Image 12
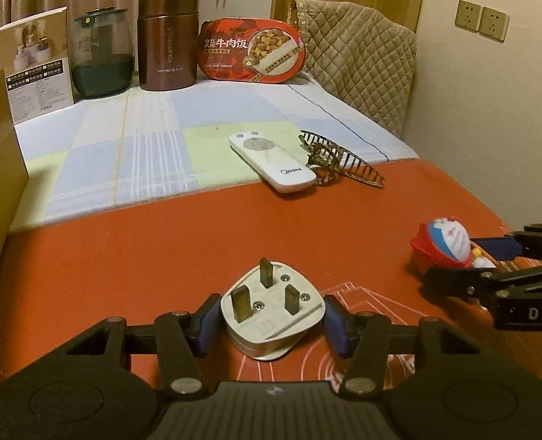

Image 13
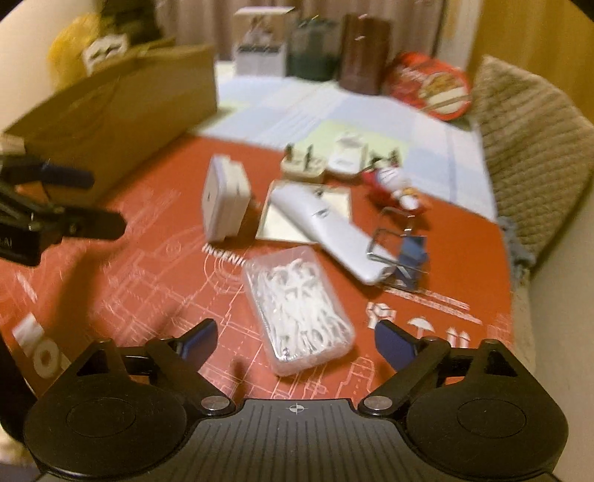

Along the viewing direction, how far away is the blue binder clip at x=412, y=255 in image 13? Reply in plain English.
Approximately 21.1 cm.
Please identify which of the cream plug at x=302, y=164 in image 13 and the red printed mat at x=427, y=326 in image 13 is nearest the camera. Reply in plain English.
The red printed mat is closest.
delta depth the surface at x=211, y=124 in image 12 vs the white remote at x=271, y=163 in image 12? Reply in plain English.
That's about 9.8 cm.
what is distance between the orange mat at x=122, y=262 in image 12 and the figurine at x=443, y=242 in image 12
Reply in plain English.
Around 21.7 cm.
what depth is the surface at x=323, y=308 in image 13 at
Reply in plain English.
About 18.6 cm from the camera.
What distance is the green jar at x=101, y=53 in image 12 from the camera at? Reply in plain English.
39.1 cm or so.
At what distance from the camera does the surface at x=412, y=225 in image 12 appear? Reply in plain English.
I'd estimate 24.7 cm.
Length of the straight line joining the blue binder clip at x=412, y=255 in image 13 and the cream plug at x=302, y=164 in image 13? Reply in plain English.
I get 16.6 cm.
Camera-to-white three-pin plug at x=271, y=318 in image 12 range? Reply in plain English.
13.7 cm or so.
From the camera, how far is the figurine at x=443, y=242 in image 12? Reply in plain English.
The figurine at x=443, y=242 in image 12 sits about 17.1 cm away.
